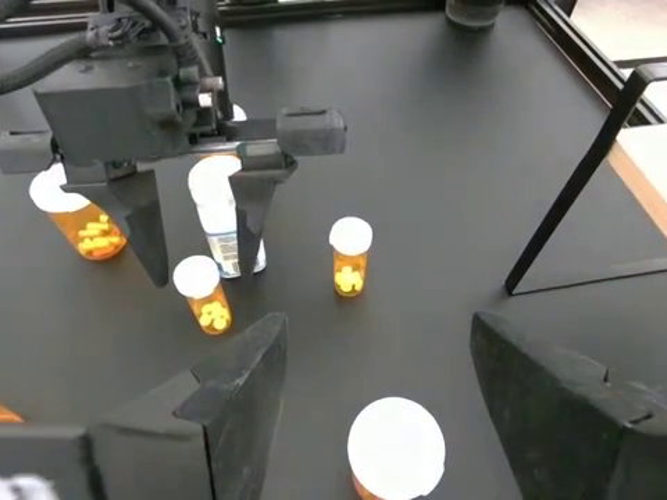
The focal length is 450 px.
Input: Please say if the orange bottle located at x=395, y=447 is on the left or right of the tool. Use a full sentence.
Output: Relative to my fingers, the orange bottle located at x=395, y=447 is on my right.
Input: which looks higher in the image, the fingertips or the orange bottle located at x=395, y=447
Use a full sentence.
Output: In the image, the fingertips appear higher than the orange bottle located at x=395, y=447.
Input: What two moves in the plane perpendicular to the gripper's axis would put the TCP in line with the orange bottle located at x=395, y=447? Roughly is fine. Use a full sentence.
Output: The sideways and vertical offset from the gripper's axis to the orange bottle located at x=395, y=447 is 0.02 metres to the right and 0.10 metres down.
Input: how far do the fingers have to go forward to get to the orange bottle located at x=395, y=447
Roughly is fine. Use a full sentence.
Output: Only counting the approach direction, the orange bottle located at x=395, y=447 is forward of the fingertip plane by 0.07 metres.
